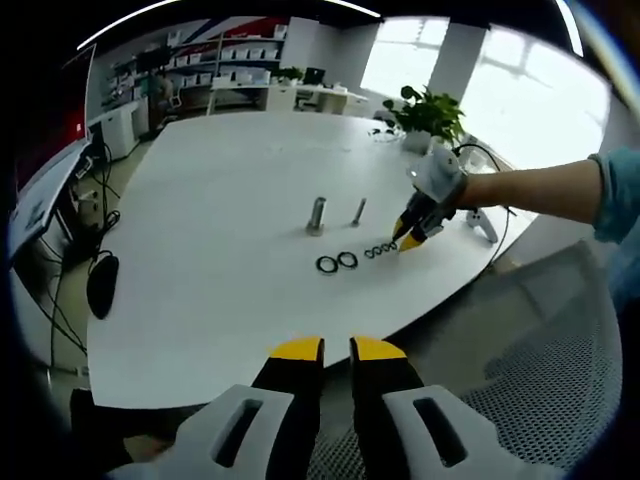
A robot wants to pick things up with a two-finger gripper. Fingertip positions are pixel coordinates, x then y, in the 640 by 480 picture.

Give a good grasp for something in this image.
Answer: [[306, 213], [329, 215]]

